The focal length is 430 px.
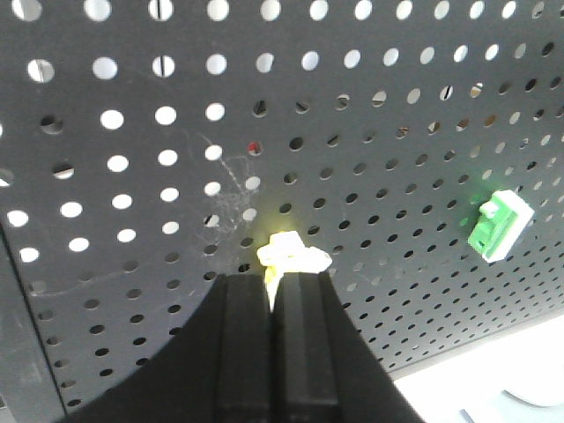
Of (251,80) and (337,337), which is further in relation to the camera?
(251,80)

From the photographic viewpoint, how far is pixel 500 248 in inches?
8.79

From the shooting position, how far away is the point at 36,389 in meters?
0.19

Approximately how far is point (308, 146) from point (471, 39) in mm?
76

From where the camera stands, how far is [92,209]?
0.15 metres

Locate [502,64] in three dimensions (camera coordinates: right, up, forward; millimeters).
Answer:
(97, 53, 184)

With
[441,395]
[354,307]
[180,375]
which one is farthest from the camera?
[441,395]

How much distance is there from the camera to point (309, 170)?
179 millimetres

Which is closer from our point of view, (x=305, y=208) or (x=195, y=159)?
(x=195, y=159)

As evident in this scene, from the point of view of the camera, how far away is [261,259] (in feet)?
0.62

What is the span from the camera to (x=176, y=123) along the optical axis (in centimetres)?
14.6

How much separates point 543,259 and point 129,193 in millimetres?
307

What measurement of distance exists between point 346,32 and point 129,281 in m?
0.13

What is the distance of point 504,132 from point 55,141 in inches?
7.69

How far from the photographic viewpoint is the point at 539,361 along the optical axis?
390mm

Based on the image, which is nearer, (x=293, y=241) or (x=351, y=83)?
(x=351, y=83)

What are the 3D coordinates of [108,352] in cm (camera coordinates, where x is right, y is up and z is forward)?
(-7.4, -7.3, 19.7)

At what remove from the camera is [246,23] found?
0.14 metres

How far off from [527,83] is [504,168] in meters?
0.06

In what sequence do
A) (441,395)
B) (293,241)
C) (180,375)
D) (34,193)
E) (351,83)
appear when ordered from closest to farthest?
(180,375), (34,193), (351,83), (293,241), (441,395)

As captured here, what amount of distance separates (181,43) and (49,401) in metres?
0.17

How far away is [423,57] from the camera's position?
16.5cm

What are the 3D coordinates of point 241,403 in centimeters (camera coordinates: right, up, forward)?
(-0.5, -3.3, 6.9)
